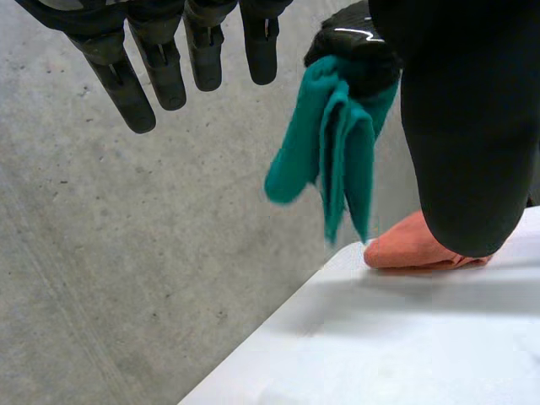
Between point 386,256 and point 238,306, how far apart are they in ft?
1.039

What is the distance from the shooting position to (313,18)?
1.120 m

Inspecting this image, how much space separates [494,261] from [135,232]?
1.970 ft

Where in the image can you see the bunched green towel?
(337, 143)

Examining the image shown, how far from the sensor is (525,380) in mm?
309

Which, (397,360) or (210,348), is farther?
(210,348)

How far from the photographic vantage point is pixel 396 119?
4.384 feet

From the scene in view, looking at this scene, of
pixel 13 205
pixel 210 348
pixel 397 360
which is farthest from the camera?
pixel 210 348

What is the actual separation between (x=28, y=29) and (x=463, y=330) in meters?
0.809

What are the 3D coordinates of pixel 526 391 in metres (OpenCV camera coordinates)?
(0.233, 0.169, 0.300)

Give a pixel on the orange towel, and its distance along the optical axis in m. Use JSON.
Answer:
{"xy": [413, 249], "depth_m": 0.564}

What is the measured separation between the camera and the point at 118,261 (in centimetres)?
56.8

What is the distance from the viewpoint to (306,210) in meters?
0.890

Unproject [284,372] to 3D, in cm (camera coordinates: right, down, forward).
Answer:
(2.1, 25.4, 50.1)

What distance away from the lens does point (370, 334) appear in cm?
48.7

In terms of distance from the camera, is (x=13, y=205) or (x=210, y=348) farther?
(x=210, y=348)

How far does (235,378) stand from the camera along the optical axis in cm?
55.7

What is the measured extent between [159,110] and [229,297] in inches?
16.19

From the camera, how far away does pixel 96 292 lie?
536mm
